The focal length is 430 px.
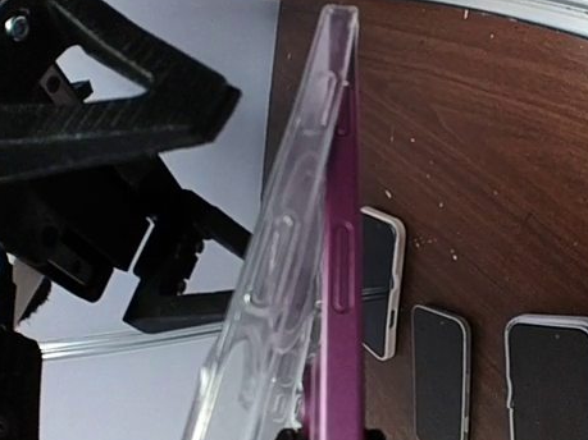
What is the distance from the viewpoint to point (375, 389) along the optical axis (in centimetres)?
46.1

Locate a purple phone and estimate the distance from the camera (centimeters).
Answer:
(341, 290), 7.5 centimeters

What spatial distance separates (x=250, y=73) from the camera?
0.72 m

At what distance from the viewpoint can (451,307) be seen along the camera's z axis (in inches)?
13.05

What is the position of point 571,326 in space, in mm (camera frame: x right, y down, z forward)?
(162, 63, 210)

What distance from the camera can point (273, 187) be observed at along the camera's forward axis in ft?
0.29

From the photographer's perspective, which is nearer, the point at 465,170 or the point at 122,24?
the point at 122,24

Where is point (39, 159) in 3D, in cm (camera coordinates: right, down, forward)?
(-5.4, -1.3, 8.1)

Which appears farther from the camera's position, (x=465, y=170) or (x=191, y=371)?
(x=191, y=371)

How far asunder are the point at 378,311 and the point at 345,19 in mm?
345

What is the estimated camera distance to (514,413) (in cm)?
25.4

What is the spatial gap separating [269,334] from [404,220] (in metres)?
0.33

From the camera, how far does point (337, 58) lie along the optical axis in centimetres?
10.4

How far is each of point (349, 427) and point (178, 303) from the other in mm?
117

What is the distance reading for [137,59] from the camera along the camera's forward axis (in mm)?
82

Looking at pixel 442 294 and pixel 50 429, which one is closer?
pixel 442 294

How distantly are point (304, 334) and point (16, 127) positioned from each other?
73mm

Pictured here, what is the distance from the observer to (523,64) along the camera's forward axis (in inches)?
9.38
